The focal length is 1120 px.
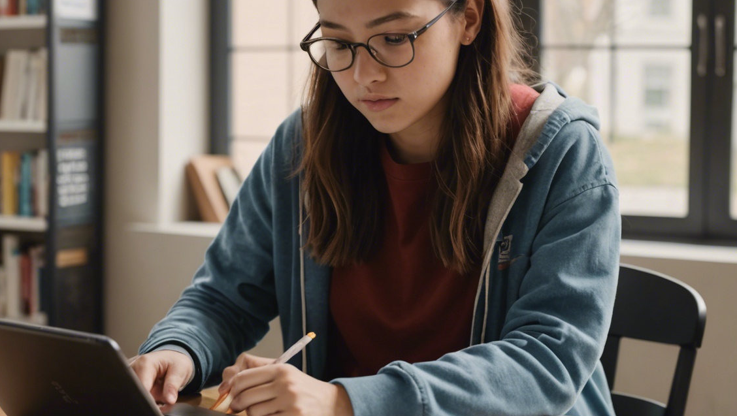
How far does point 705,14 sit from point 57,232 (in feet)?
6.62

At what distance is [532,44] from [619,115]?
1.06 ft

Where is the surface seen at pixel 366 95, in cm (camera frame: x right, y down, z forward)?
(0, -16, 160)

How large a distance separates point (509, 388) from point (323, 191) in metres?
0.47

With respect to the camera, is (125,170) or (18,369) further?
(125,170)

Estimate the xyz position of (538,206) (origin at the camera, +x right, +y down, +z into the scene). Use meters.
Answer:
(0.23, 0.00, 1.57)

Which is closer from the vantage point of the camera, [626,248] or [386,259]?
[386,259]

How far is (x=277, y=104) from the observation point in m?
3.75

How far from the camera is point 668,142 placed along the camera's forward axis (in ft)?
10.5

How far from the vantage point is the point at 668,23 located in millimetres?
3177

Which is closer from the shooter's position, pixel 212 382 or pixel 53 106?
pixel 212 382

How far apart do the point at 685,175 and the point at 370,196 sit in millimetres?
1719

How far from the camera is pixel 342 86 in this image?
1.62 meters

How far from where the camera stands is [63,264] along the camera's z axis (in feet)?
11.5

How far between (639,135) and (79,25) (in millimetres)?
1753

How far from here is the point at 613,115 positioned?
3285 millimetres

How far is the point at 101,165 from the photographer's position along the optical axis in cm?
367

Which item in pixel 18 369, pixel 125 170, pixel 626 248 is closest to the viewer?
pixel 18 369

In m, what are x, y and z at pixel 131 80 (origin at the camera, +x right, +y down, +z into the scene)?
(-0.78, -0.42, 3.62)

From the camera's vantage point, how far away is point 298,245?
5.71 feet

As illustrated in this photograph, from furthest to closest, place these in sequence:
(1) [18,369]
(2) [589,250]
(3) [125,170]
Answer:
(3) [125,170] > (2) [589,250] > (1) [18,369]

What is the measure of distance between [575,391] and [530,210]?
267 mm

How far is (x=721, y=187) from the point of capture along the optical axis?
3.13 metres
